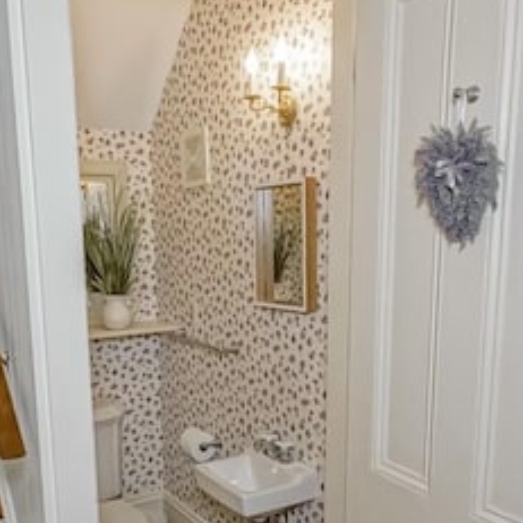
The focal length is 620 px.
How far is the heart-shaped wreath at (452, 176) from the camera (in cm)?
123.2
